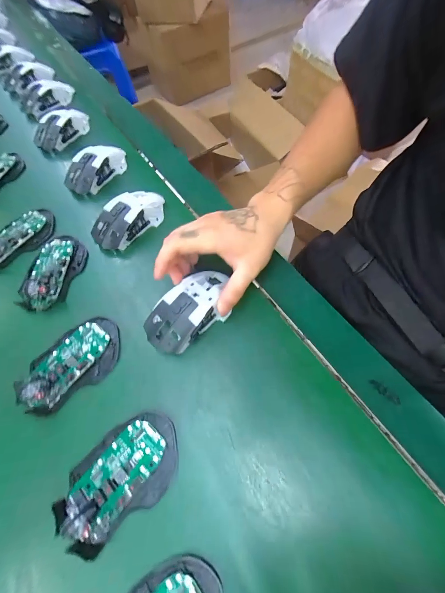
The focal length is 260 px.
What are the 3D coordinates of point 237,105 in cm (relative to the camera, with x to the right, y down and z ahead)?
(8.7, -111.9, 153.7)

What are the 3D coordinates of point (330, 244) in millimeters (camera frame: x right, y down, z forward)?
(155, -74, 375)

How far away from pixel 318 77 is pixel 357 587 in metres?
1.615

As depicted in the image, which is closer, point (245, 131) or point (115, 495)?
point (115, 495)

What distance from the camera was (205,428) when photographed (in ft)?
0.835

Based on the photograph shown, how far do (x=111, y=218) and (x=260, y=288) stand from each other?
8.49 inches

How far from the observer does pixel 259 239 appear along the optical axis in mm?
276

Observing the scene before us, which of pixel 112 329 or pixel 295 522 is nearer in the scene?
pixel 295 522

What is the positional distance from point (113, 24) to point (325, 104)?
1.433m

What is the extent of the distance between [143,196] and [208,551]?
395mm

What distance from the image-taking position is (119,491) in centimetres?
22.8

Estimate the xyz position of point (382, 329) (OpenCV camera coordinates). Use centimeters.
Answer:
(17.5, 3.6, 28.9)

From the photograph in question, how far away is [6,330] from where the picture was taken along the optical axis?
0.338m

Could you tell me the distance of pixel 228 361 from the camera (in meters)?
0.285

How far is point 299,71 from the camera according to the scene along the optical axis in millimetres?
1267

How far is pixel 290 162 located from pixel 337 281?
0.502 ft

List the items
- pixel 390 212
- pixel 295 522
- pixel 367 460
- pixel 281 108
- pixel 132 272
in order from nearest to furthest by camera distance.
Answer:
pixel 295 522 < pixel 367 460 < pixel 390 212 < pixel 132 272 < pixel 281 108

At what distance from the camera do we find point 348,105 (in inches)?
11.97

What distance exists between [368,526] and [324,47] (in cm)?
153.6

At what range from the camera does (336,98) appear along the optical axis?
310mm

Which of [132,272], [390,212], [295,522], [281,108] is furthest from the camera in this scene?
[281,108]

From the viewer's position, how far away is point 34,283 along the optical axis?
31.6cm

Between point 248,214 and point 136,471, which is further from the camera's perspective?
point 248,214
